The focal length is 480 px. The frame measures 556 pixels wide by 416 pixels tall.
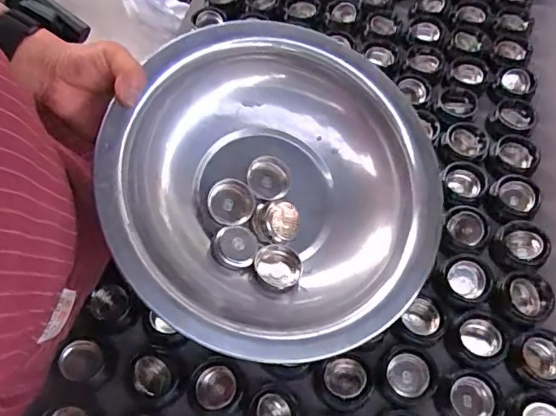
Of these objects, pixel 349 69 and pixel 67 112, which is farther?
pixel 349 69

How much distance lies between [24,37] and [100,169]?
0.135 m

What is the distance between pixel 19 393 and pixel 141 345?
0.137 metres

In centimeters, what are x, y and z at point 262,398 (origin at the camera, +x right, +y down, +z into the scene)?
(-1.7, 20.7, 52.4)

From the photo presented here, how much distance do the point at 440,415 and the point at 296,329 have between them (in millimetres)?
254

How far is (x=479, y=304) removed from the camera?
1.900 feet

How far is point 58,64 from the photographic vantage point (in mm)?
405

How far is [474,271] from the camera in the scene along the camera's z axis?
23.59 inches

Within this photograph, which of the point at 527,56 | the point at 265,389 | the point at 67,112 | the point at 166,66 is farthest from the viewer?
the point at 527,56

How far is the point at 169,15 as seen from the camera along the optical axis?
4.586 ft

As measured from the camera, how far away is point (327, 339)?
39.8cm

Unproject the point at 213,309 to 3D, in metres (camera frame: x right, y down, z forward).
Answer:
(-0.053, 0.083, 0.394)

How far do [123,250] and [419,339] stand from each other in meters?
0.359

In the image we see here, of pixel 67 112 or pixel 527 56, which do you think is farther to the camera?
pixel 527 56

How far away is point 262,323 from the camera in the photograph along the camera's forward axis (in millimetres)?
400

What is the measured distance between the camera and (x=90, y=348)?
0.548 m

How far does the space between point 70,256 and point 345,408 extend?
328 mm

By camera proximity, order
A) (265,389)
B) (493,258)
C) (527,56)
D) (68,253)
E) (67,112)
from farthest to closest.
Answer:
1. (527,56)
2. (493,258)
3. (265,389)
4. (67,112)
5. (68,253)

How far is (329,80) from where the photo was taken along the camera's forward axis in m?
0.489

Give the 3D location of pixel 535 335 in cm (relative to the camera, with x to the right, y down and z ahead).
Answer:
(29.8, 14.8, 55.7)

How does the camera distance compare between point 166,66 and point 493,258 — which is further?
point 493,258

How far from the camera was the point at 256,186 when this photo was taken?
19.69 inches

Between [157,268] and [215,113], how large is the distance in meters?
0.174
